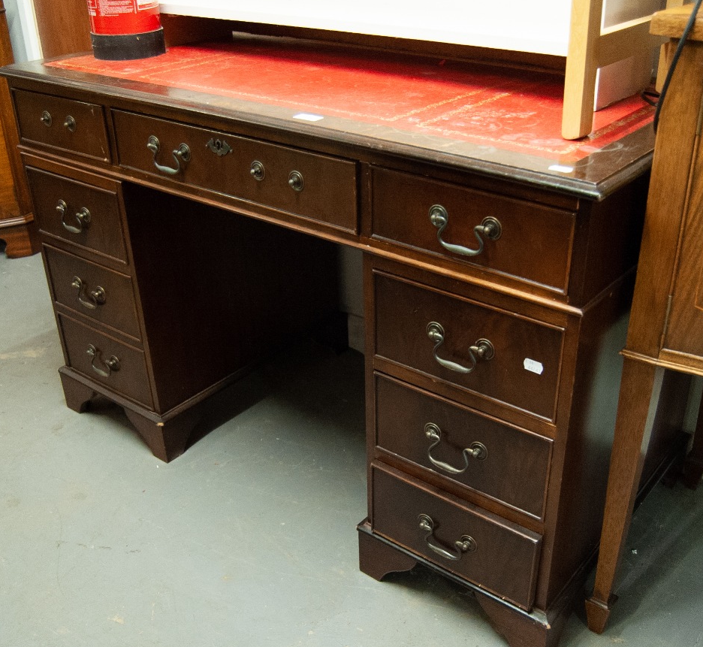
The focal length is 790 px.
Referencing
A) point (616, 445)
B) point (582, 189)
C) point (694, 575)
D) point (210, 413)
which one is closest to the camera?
point (582, 189)

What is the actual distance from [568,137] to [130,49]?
3.44 feet

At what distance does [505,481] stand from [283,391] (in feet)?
3.30

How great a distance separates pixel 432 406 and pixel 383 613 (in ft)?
1.48

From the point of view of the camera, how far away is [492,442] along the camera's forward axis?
1261 millimetres

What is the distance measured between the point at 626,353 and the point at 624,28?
18.6 inches

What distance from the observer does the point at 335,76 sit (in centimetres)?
154

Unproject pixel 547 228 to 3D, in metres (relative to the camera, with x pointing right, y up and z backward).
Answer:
(0.26, 0.13, -1.04)

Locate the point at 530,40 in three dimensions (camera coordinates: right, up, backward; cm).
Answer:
(27, 43, -120)

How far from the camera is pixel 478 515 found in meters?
1.33

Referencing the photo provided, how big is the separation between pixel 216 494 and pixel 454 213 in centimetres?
99

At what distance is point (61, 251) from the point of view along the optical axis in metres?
1.89

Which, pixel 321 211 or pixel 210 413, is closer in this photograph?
pixel 321 211

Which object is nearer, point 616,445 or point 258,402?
point 616,445

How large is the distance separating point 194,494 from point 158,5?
109cm

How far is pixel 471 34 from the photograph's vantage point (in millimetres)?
1267

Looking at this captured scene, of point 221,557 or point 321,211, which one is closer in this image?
point 321,211

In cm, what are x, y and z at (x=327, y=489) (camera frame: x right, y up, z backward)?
(-5, -38, -181)

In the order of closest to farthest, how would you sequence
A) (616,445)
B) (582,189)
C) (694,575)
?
(582,189) → (616,445) → (694,575)

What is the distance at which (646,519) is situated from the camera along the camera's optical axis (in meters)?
1.69

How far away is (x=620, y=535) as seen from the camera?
1328 millimetres

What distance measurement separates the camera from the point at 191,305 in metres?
1.90

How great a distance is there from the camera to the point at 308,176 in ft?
4.16
